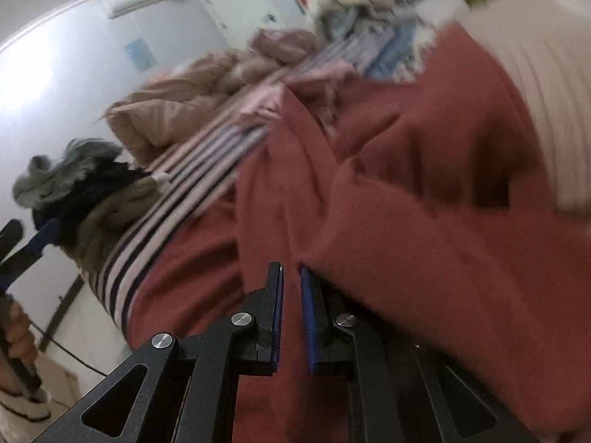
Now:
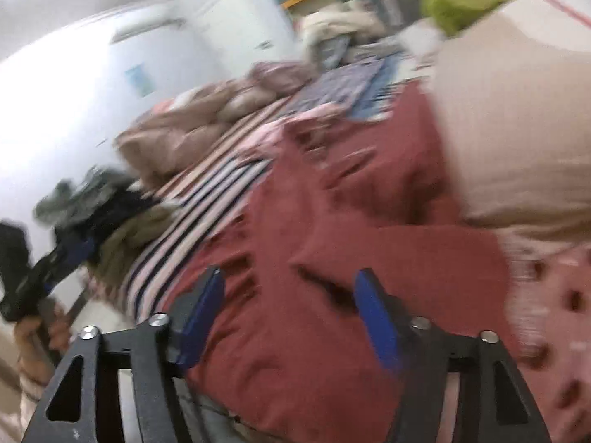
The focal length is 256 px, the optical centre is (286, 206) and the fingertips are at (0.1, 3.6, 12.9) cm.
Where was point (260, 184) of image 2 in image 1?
[256, 154]
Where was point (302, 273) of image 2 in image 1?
[312, 276]
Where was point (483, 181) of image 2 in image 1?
[581, 152]
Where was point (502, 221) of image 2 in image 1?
out of view
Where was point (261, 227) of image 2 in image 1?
[253, 206]
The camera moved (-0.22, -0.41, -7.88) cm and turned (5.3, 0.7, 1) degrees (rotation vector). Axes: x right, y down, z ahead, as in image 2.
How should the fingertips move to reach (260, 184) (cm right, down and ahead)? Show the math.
In image 1: (256, 154)
Lens distortion: small
Without the rotation = (256, 154) rotated by (-5.3, -0.7, -1) degrees = (253, 179)
Disparity in x = 253 - 260 = -7 px, too small to triangulate
Estimated depth ≈ 36.8 cm
Right of the camera = (x - centre x) × depth / focal length = (260 - 286) × 36.8 / 256 = -3.7 cm
Down from the camera = (y - centre y) × depth / focal length = (184 - 206) × 36.8 / 256 = -3.2 cm
From the fingertips = (right, down, depth) - fingertips = (-3.7, -3.2, 36.8) - (0.1, 3.6, 12.9) = (-3.8, -6.8, 23.9) cm
Would closing now pinch that exact spot? no
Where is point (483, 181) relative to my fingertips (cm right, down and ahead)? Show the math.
In image 1: (581, 152)
Lens distortion: too large to triangulate
Estimated depth ≈ 14.1 cm
Right of the camera ≈ 14.0 cm
Down from the camera ≈ -1.8 cm
From the fingertips = (right, down, depth) - fingertips = (14.0, -1.8, 14.1) - (0.1, 3.6, 12.9) = (13.9, -5.4, 1.2) cm
Would closing now pinch that exact spot? no
